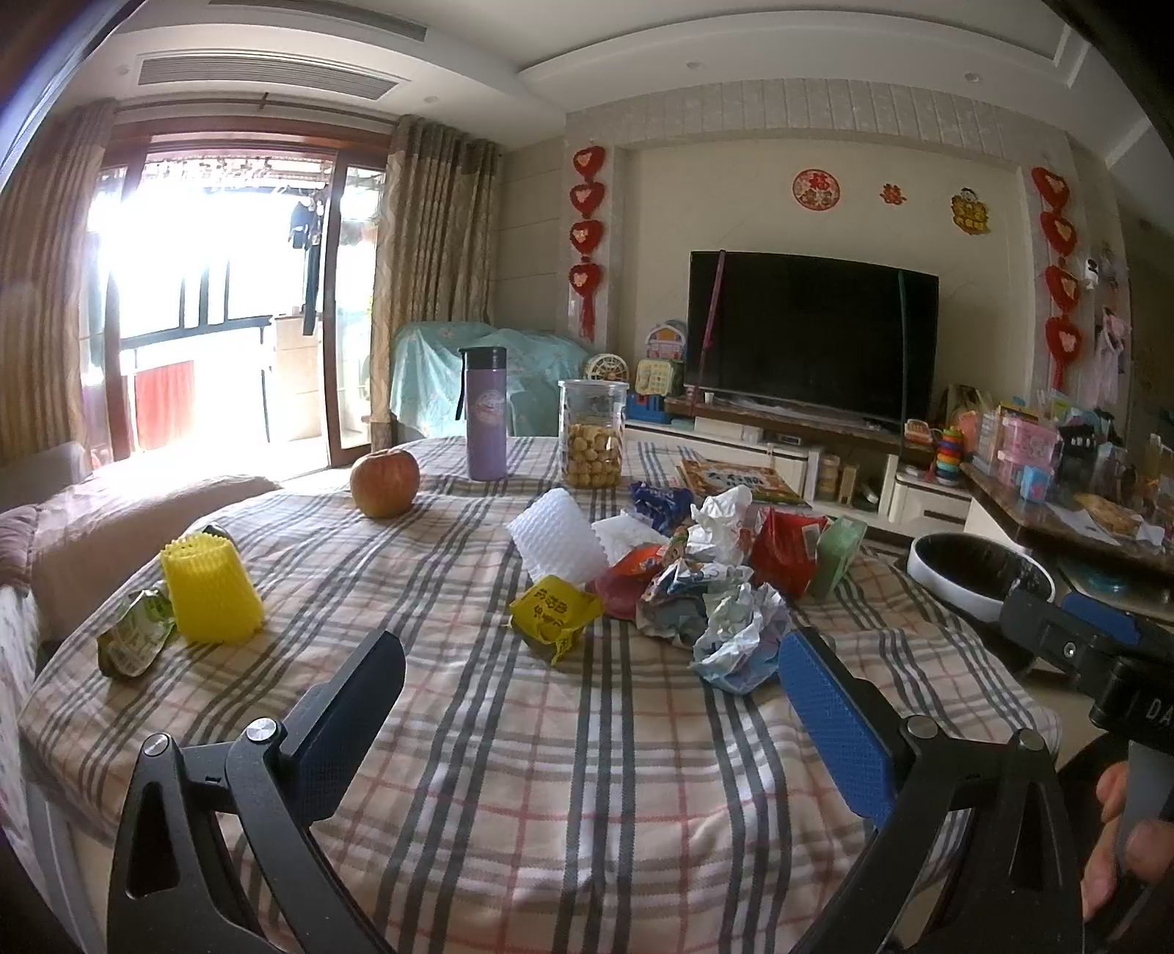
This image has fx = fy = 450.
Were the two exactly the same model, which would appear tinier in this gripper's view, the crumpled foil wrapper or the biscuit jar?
The biscuit jar.
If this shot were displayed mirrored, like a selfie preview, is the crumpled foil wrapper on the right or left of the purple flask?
Left.
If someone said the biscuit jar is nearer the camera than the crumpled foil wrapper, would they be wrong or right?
Wrong.
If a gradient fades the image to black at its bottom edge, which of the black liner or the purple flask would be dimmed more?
The black liner.
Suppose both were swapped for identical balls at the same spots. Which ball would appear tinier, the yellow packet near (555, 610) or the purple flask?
The purple flask.
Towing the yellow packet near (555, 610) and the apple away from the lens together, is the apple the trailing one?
No.
